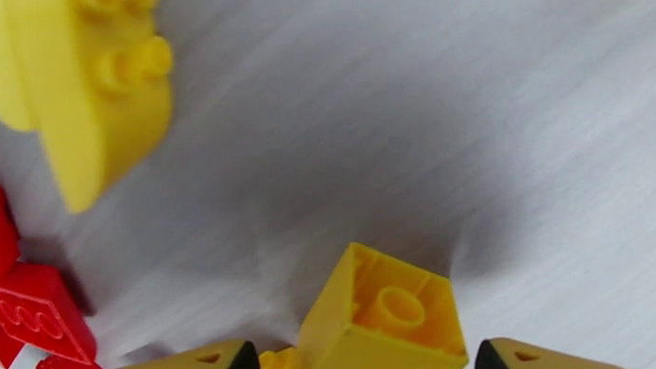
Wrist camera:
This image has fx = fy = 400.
Question: In a mirrored copy of the camera image, which side of the hollow yellow brick near 379,339 would the rounded yellow brick near 88,55 appear on: right or left?
Answer: Right

Question: Sweeping the rounded yellow brick near 88,55 away from the hollow yellow brick near 379,339 means moving it which way in the image, left or right?
Answer: Left

